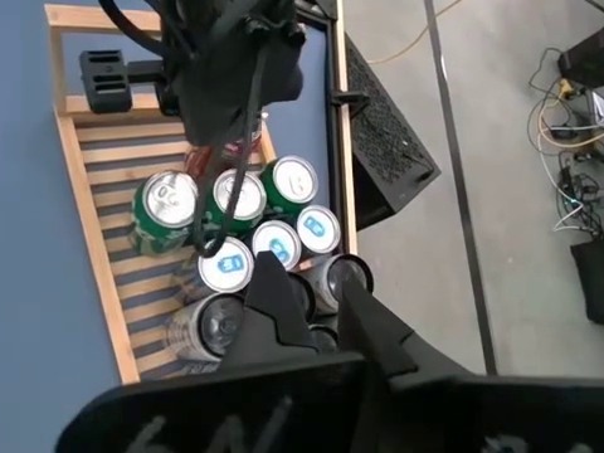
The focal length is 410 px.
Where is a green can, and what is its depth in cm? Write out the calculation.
Location: (290, 178)
Edges: (284, 156), (295, 214)
Size in the image = √((295 - 284)² + (214 - 156)²) = 59 px
Physical size ≈ 6.5 cm
Depth = focal length × physical size / size in the image = 410 × 6.5 / 59 = 45.2 cm
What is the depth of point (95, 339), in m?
0.422
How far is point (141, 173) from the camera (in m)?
0.488
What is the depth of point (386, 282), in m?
1.730
